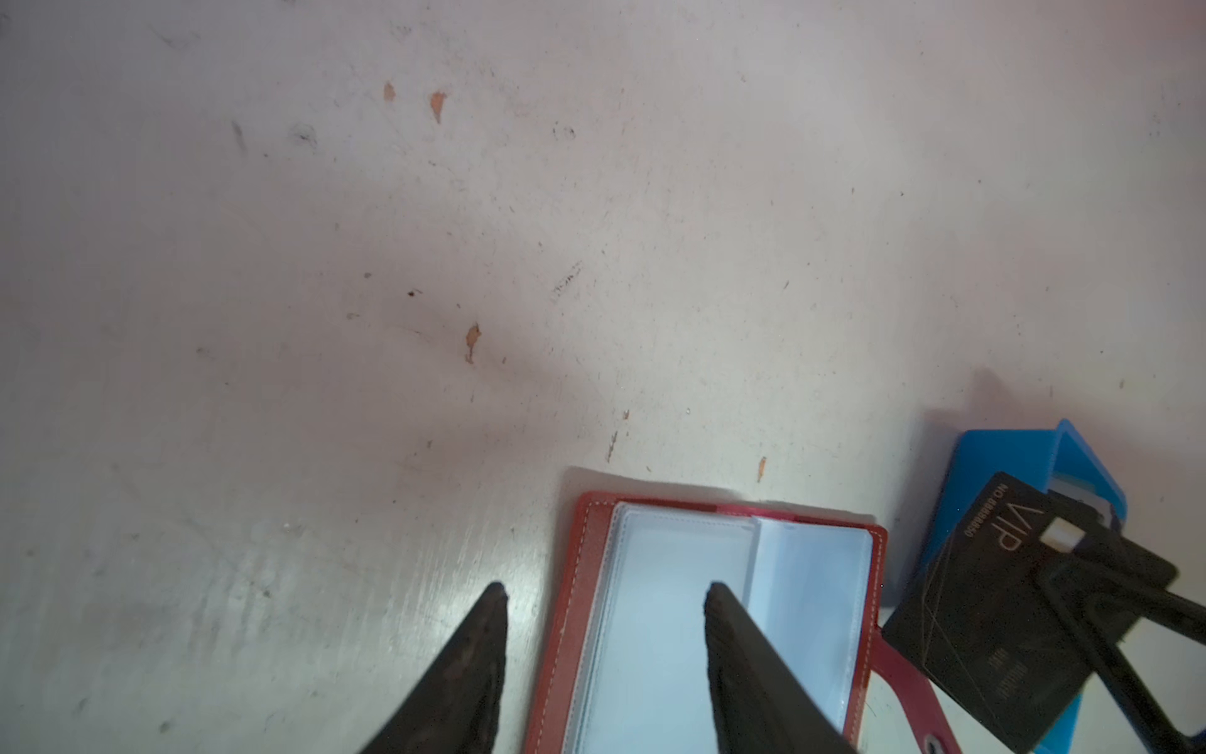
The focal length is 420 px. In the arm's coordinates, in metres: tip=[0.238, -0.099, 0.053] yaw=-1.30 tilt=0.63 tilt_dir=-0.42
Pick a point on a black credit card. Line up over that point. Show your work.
Black credit card: at (978, 621)
Going straight down, the gripper lands at: (543, 540)
Gap right in the picture ≈ 0.169 m
Gap up in the picture ≈ -0.045 m
Picture right, in the arm's axes = (cos(yaw), sin(yaw)) = (cos(-1.30), sin(-1.30)) = (0.267, -0.964)
Picture up, in the arm's axes = (-sin(yaw), cos(yaw)) = (0.964, 0.267)
Move = gap right × picture right + gap up × picture up = 0.169 × (0.267, -0.964) + (-0.045) × (0.964, 0.267) = (0.002, -0.175) m
New position = tip + move = (0.238, -0.099) + (0.002, -0.175) = (0.240, -0.274) m
Distance to move = √(0.002² + (-0.175)²) = 0.175 m
Lined up to begin with (within 0.02 m)? 0.175 ≥ 0.02, so no
